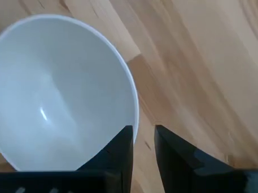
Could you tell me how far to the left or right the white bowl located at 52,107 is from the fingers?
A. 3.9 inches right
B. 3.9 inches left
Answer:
B.
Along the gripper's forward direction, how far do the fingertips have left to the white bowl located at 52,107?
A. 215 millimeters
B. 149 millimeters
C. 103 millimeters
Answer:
C.
